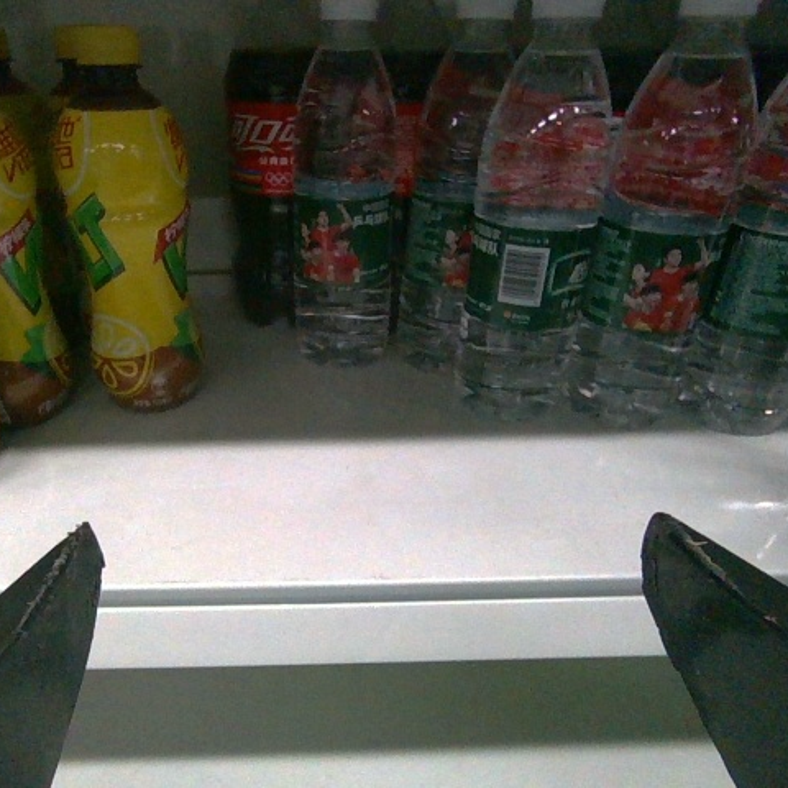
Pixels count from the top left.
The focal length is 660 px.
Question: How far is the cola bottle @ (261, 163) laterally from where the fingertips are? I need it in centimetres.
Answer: 3.9 cm to the left

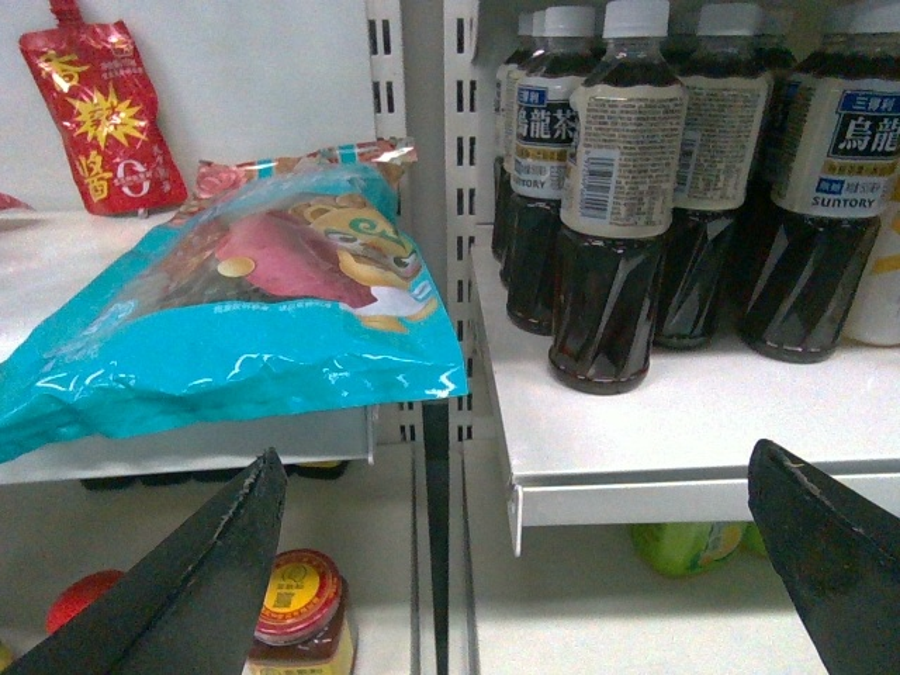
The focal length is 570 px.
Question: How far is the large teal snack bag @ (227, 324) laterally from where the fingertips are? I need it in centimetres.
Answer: 10.9 cm to the left

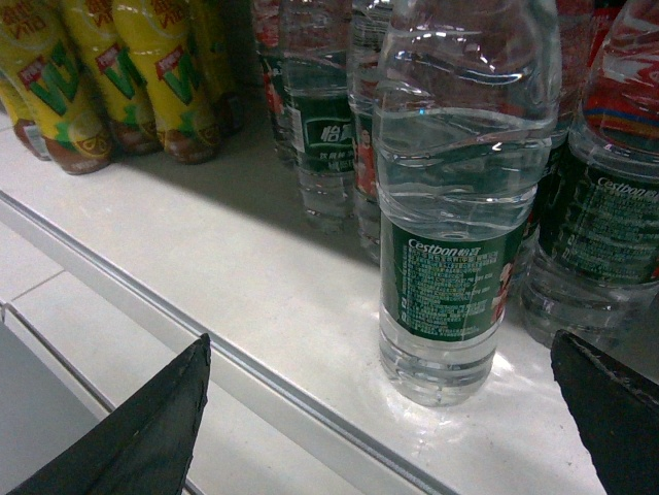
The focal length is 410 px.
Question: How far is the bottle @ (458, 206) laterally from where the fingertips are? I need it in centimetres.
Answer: 3.1 cm to the right

